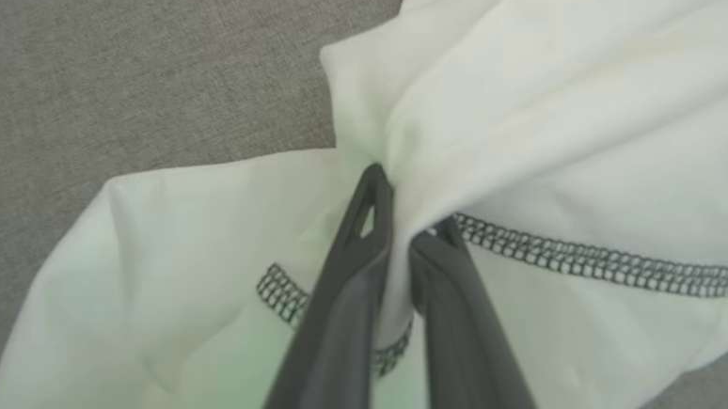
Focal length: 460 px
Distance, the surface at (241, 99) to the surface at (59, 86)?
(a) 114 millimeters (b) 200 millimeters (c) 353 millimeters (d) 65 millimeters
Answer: d
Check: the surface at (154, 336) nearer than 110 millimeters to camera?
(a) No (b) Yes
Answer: a
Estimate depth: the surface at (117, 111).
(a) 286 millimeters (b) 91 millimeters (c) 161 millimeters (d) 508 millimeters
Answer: c
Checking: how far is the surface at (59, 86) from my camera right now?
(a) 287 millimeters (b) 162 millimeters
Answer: b
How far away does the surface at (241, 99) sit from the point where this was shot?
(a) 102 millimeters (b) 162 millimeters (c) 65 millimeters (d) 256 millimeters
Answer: b
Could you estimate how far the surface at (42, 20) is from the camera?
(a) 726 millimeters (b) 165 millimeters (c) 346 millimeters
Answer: b
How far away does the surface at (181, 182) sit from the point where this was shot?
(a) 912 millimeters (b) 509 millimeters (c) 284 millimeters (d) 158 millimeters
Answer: d
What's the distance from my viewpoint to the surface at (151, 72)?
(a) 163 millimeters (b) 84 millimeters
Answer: a
